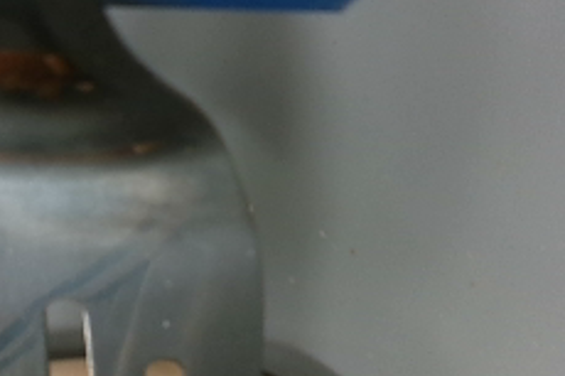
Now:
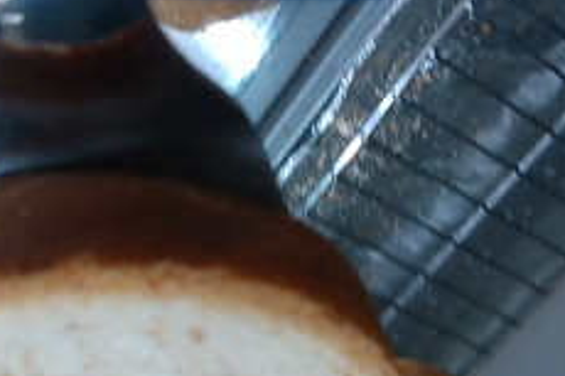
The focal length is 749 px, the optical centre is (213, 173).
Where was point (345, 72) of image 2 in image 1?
out of view
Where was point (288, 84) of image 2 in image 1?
out of view
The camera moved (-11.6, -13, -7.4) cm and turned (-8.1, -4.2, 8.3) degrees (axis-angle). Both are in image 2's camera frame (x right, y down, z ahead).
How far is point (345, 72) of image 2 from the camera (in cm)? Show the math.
Match in image 1: out of view, so can't triangulate
Depth by eye ≈ 29.8 cm
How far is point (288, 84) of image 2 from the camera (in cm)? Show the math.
Match in image 1: out of view, so can't triangulate
Depth by eye ≈ 31.3 cm
